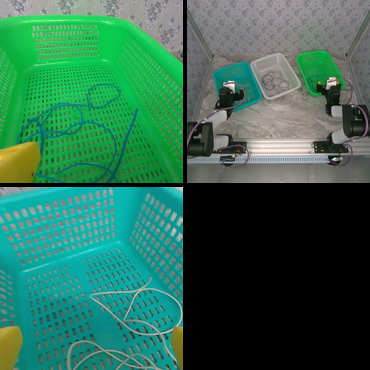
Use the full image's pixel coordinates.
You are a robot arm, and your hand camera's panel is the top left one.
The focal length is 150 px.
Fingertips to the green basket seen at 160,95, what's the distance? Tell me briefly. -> I'd put it at 139 millimetres.
